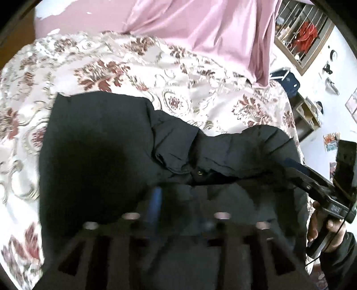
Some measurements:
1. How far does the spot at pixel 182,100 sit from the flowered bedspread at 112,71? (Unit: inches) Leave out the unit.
7.1
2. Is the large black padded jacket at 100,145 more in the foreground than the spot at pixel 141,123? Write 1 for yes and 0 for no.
1
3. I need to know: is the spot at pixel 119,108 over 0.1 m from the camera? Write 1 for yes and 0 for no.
1
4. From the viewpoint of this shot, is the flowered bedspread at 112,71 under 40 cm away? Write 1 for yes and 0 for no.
1
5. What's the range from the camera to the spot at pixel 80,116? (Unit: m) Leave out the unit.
0.126
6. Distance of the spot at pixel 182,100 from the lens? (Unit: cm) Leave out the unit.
31.7
